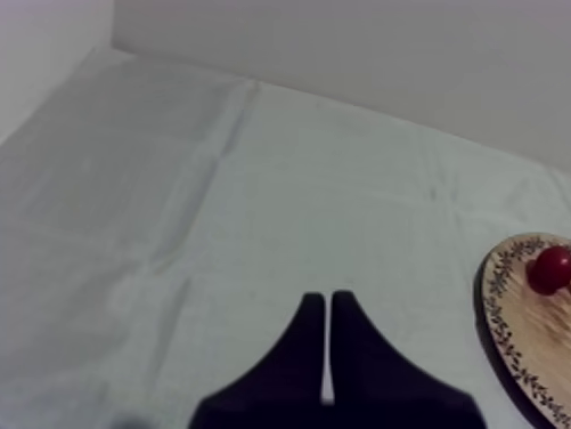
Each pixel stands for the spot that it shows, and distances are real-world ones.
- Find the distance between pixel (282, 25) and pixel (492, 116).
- 36.7 centimeters.
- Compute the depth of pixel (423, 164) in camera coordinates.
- 58.5 centimeters.
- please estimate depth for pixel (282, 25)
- 61.4 centimeters.
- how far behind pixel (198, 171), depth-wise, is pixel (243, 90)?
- 16.1 centimeters.
